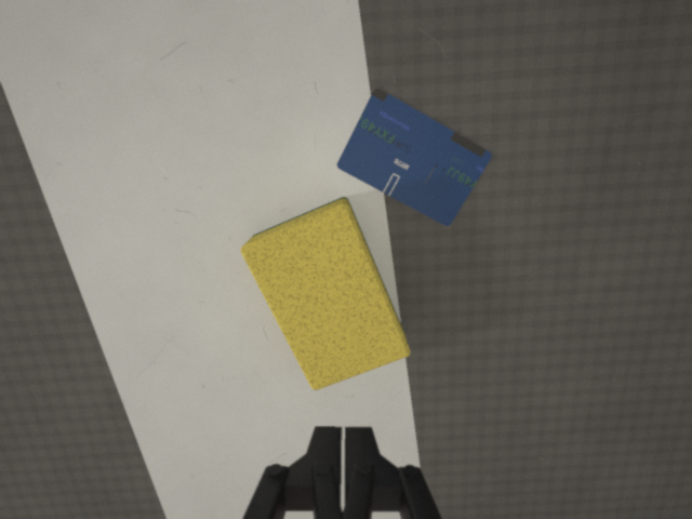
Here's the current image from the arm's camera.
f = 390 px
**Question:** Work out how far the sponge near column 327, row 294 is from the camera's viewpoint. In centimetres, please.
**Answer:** Roughly 24.2 centimetres.

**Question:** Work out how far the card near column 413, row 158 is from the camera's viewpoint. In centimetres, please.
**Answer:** Roughly 25.0 centimetres.

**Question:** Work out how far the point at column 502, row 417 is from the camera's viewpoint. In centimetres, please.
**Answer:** Roughly 30.8 centimetres.

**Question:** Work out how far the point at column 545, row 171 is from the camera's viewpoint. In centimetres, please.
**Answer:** Roughly 25.4 centimetres.

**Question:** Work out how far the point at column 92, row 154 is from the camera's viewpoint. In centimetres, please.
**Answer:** Roughly 25.0 centimetres.

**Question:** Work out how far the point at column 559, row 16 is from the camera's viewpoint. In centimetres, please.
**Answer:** Roughly 22.8 centimetres.

